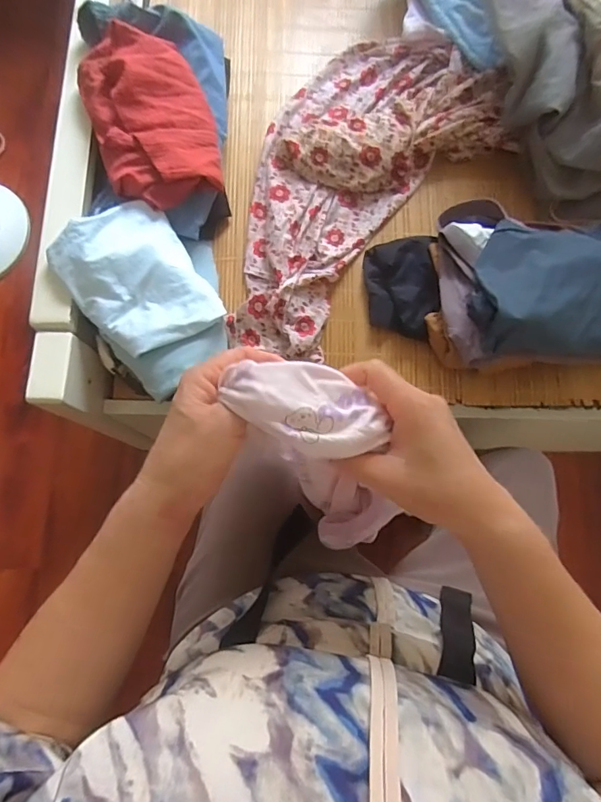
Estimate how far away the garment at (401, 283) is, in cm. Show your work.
Opposite edges: (417, 236), (417, 341)
Real size ≈ 15.5 cm
Size in pixels = 341 - 236 = 105 px
Focal length ≈ 480 px
Distance = focal length × real size / size in pixels = 480 × 15.5 / 105 = 70.9 cm
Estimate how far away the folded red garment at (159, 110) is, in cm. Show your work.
Opposite edges: (99, 11), (165, 210)
Real size ≈ 29.6 cm
Size in pixels = √((165 - 99)² + (210 - 11)²) = 210 px
Distance = focal length × real size / size in pixels = 480 × 29.6 / 210 = 67.7 cm
